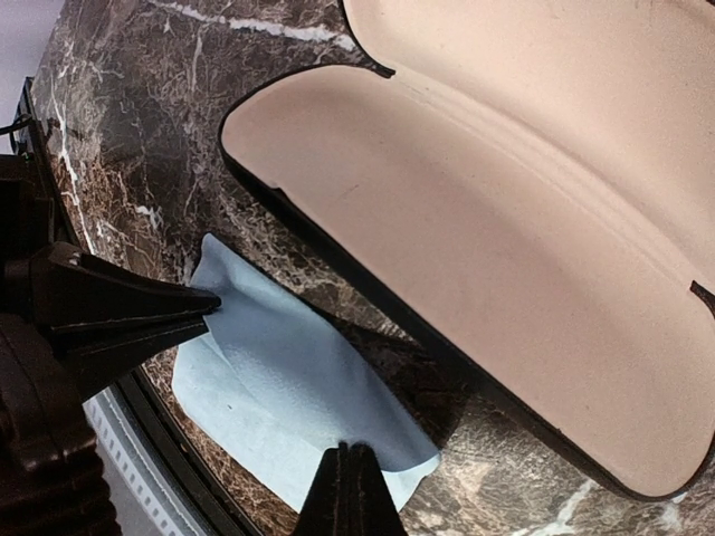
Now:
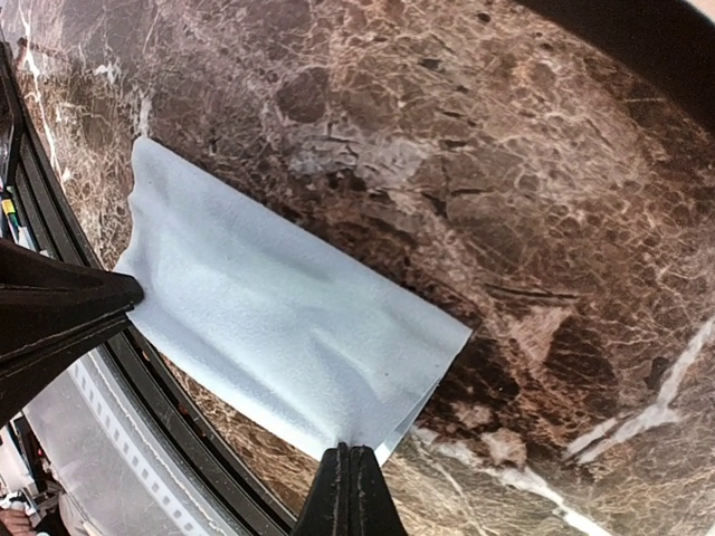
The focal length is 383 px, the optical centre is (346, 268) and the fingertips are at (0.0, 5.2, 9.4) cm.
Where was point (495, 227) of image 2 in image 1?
[446, 413]
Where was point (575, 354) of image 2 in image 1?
[498, 489]
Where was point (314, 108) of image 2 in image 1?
[329, 313]
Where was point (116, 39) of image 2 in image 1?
[157, 188]
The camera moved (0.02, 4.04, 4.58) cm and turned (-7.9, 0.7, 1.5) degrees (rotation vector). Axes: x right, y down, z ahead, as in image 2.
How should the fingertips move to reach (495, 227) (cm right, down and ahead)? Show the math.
Match in image 1: (446, 413)
Lens distortion: too large to triangulate
Estimated depth ≈ 8.1 cm
Right of the camera = (x - centre x) · depth / focal length = (495 - 346) · 8.1 / 383 = 3.2 cm
Down from the camera = (y - centre y) · depth / focal length = (227 - 268) · 8.1 / 383 = -0.9 cm
From the fingertips = (right, down, depth) - fingertips = (3.2, -0.9, 8.1) - (0.0, 5.2, 9.4) = (3.2, -6.1, -1.3) cm
Would closing now pinch that exact spot? no
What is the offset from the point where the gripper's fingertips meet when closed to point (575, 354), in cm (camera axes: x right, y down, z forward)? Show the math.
Match in image 1: (498, 489)
Lens distortion: large, but it has little effect on this depth
With the camera's turn undone = (498, 489) rotated by (7.9, -0.7, -1.5) degrees = (488, 419)
Parallax in x = 488 - 575 = -87 px
Pixels from centre = 488 - 346 = 142 px
Depth = (focal length · move right - pixels from centre · move ahead) / parallax = (383 · 0.02 - 142 · 4.58) / (-87) = (7.66 - 650.36) / (-87) = -642.7 / (-87) = 7.4 cm
Right of the camera ≈ 5.1 cm
Down from the camera ≈ 1.9 cm
From the fingertips = (right, down, depth) - fingertips = (5.1, 1.9, 7.4) - (0.0, 5.2, 9.4) = (5.1, -3.3, -2.0) cm
Would closing now pinch that exact spot? no
